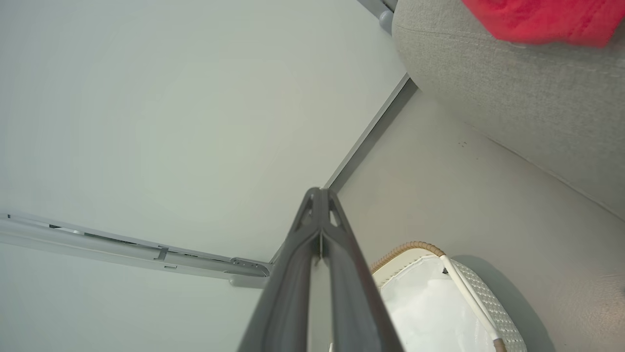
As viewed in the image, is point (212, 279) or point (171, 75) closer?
point (171, 75)

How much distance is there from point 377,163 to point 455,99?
18.37 inches

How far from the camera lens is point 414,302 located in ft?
1.504

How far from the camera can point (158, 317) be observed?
64.2 centimetres

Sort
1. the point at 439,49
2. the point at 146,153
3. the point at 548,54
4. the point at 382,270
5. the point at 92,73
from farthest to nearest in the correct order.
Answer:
the point at 146,153, the point at 92,73, the point at 382,270, the point at 439,49, the point at 548,54

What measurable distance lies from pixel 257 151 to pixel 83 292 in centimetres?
58.0

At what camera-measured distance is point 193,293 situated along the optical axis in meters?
0.740

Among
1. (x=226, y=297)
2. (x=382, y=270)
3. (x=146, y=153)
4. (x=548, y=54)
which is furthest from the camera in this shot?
(x=226, y=297)

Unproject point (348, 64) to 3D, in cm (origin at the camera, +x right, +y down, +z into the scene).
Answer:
(9.8, -29.1, 63.1)

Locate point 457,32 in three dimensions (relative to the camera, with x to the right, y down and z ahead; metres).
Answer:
(0.146, -0.144, 0.235)

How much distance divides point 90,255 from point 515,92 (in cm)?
97.2

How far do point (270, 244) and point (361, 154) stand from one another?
0.506 m

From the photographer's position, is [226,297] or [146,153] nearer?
[146,153]

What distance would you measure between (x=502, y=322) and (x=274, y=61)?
65.4cm

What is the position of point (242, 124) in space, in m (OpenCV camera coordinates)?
(-0.194, -0.142, 0.672)

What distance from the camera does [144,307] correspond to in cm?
63.9

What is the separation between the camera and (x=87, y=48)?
1.644ft

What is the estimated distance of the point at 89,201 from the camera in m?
0.708

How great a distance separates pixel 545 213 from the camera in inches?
14.74

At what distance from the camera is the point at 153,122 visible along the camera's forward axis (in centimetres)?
62.2

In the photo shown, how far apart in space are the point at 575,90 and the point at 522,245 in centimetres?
34.1

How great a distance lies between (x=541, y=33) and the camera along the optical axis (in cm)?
14.0
